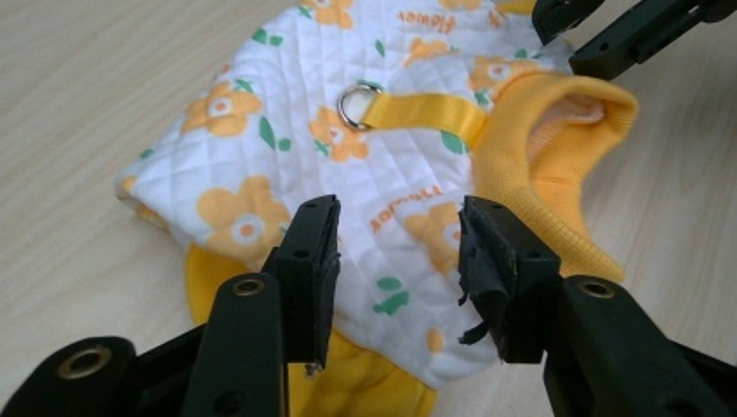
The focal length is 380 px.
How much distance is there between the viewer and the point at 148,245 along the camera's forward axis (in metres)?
0.152

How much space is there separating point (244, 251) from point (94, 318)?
0.073m

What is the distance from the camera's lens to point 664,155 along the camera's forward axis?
0.212 metres

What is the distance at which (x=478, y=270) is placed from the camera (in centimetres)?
8.3

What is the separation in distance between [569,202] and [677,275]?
0.297 feet

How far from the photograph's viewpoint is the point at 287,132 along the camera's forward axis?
0.497 feet

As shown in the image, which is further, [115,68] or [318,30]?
[115,68]

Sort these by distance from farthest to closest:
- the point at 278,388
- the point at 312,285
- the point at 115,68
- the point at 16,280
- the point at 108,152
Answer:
the point at 115,68
the point at 108,152
the point at 16,280
the point at 312,285
the point at 278,388

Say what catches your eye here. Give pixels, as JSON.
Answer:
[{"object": "metal D-ring", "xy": [355, 103]}]

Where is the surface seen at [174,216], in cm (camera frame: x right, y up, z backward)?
(-6.4, -0.2, -12.4)

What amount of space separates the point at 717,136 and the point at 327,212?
26.1 cm

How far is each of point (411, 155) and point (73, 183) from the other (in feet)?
0.476

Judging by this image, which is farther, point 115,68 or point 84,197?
point 115,68

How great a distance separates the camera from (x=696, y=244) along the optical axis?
185mm

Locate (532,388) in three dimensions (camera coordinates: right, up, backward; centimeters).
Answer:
(6.3, -6.9, -14.3)

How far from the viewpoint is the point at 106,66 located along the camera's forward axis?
0.196 meters

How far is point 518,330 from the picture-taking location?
7.3cm

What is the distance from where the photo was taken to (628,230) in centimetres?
18.4
